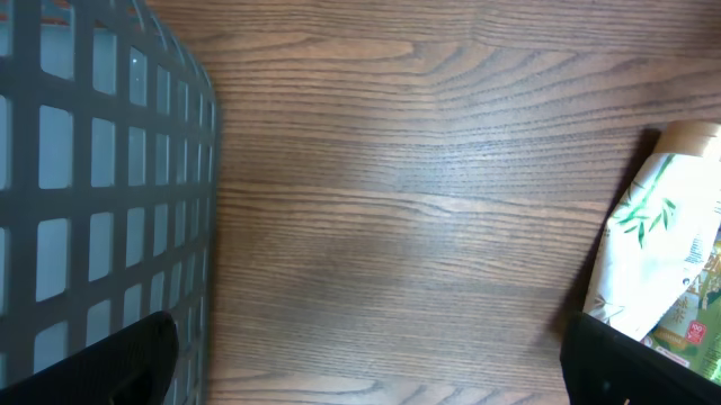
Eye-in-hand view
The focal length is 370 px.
How far to go forward till I'm level with the green packet? The green packet is 125 millimetres ahead.
What planar move lines the claw up with the green packet, no forward motion? About 236 millimetres to the right and 133 millimetres down.
